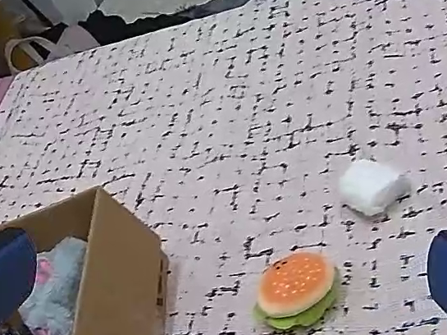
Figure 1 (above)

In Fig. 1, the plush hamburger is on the right.
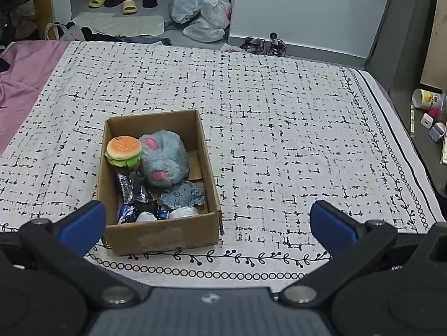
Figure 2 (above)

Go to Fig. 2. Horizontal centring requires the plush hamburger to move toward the right.
